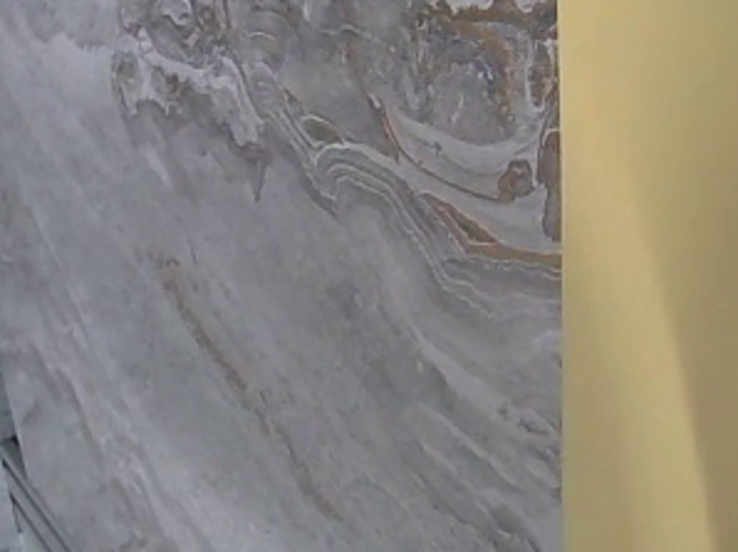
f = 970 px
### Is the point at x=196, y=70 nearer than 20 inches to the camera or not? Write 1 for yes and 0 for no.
1

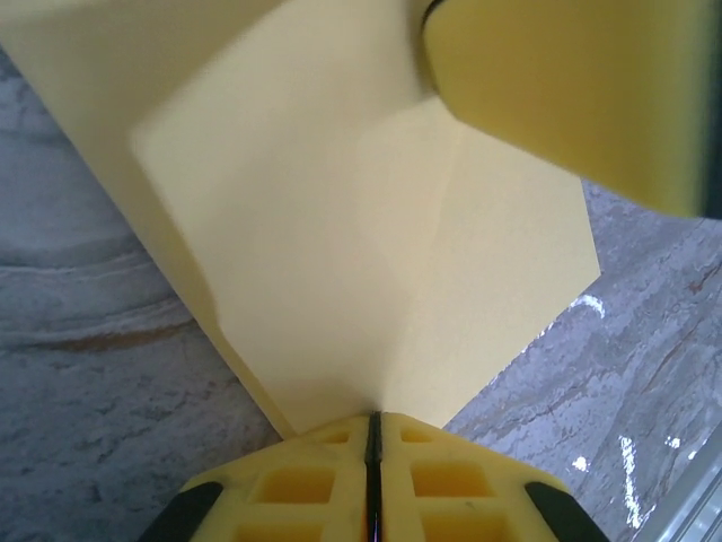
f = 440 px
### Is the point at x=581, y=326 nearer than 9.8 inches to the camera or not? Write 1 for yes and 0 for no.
1

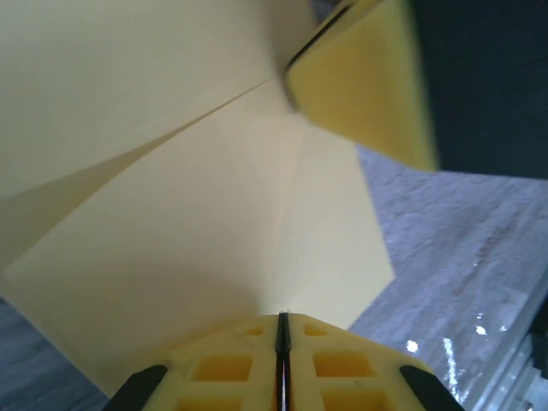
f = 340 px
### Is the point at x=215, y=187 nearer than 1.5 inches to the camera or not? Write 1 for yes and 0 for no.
0

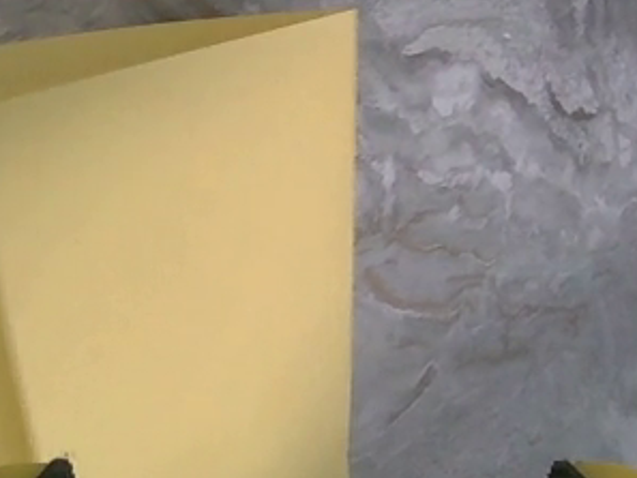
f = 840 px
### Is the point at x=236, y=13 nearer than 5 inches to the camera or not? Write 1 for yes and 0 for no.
0

